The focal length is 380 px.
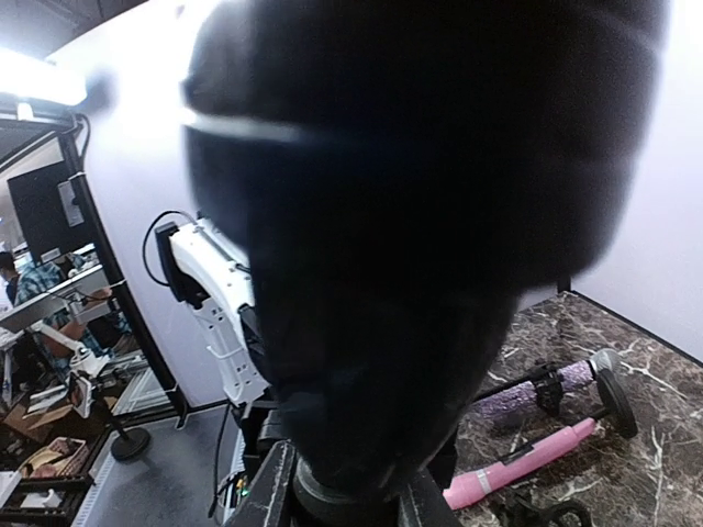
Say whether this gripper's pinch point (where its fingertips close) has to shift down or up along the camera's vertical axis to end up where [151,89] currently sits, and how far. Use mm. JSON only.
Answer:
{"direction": "up", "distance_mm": 411}

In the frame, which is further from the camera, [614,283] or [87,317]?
[87,317]

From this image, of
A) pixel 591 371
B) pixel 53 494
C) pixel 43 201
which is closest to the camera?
pixel 591 371

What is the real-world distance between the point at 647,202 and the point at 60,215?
126.4cm

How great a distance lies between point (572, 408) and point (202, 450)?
0.701 meters

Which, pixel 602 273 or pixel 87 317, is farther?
pixel 87 317

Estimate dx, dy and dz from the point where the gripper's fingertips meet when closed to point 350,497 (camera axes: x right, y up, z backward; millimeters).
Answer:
(2, 3, 25)

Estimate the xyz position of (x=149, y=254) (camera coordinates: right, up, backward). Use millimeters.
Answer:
(-406, 22, -727)

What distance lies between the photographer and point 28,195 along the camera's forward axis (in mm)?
671

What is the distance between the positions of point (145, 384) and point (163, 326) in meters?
0.394

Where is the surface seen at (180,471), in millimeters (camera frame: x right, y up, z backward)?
(-322, -414, -628)

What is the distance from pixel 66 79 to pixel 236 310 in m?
0.586

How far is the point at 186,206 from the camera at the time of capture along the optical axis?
724 mm

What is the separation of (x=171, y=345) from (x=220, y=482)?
34.9 centimetres

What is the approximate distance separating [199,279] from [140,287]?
1.537ft

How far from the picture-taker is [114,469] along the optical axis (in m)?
0.661

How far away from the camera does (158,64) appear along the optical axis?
2.090ft

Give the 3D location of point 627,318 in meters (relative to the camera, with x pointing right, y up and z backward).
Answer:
(0.618, -0.118, -0.645)

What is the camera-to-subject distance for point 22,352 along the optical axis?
257.3cm

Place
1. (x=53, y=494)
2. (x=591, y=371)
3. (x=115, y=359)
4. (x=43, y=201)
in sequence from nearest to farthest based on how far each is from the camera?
(x=591, y=371)
(x=53, y=494)
(x=43, y=201)
(x=115, y=359)

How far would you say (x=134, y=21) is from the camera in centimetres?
59.9

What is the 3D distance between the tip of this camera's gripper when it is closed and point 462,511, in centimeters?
44.6

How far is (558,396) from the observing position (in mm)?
471

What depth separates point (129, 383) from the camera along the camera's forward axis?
3.589 feet

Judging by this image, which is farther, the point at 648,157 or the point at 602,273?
the point at 602,273

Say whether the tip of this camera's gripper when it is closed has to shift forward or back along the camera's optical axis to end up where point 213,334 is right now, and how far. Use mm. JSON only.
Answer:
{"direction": "forward", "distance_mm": 404}

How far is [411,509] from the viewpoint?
61 mm
